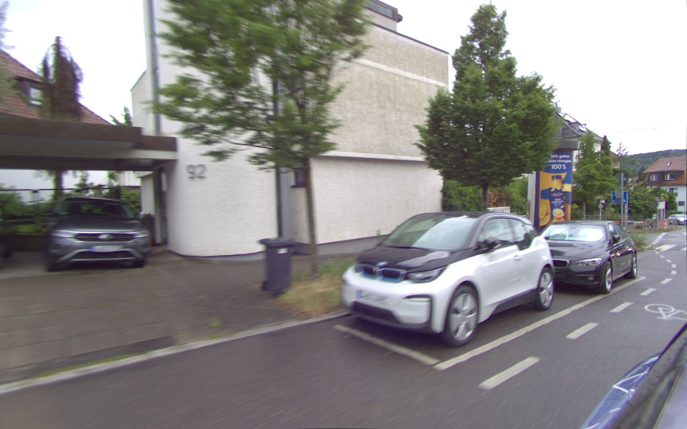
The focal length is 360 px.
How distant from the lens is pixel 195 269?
770cm

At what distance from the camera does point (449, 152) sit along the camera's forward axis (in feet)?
31.9

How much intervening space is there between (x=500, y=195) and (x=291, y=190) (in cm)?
1141

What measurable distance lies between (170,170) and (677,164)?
341ft

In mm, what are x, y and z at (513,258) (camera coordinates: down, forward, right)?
(651, 5003, 2458)

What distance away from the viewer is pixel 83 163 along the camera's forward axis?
414 inches

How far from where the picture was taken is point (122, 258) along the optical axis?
7191 millimetres

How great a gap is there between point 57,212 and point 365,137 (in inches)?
323

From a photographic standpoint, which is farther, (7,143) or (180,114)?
(7,143)

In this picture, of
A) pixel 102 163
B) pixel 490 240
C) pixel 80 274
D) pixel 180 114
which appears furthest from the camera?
pixel 102 163

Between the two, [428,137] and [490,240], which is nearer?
[490,240]

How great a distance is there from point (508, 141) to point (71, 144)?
10.1 meters

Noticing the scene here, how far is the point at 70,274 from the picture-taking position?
6.70m

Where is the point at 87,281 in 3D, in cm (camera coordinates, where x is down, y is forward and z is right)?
(121, 627, -443)

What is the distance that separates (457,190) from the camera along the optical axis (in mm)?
14567

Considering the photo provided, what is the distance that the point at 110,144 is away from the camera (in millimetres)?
8236

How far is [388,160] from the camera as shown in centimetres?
1237

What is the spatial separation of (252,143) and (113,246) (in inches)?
151

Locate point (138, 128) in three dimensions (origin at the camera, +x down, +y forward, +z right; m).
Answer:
(-1.71, 7.67, -4.33)

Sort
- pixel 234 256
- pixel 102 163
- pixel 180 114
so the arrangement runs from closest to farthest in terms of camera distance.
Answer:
pixel 180 114
pixel 234 256
pixel 102 163

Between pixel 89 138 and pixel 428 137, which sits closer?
pixel 89 138

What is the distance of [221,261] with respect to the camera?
8850 millimetres

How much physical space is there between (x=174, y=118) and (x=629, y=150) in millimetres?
50443
